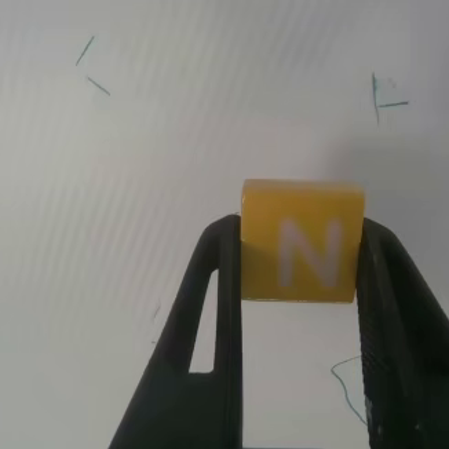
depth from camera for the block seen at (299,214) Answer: 4.6 inches
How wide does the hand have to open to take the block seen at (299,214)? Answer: 1.2 inches
